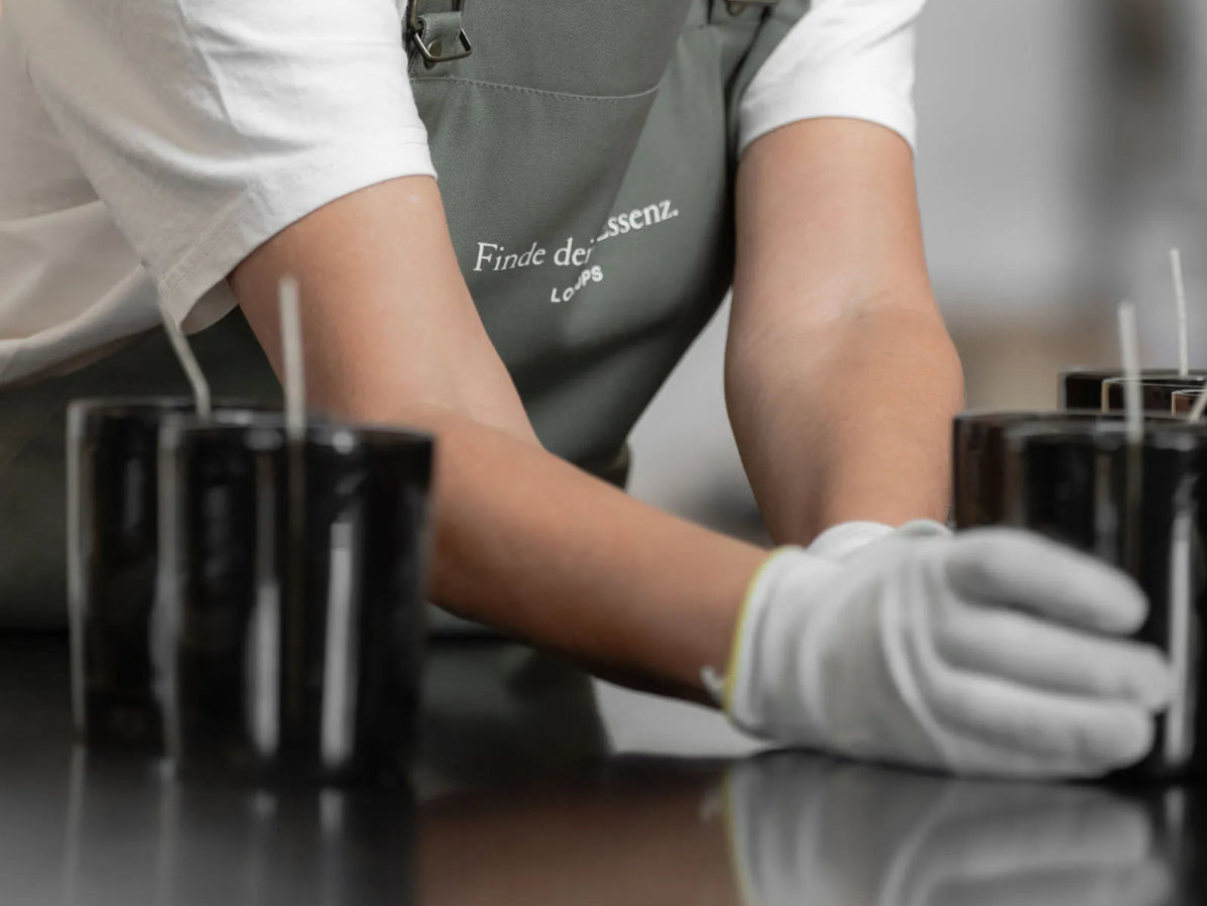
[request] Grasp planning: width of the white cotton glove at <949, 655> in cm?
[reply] 8.5 cm
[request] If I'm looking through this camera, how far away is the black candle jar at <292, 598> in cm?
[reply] 92.1 cm
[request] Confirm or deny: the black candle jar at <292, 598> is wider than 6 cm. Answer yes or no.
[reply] yes
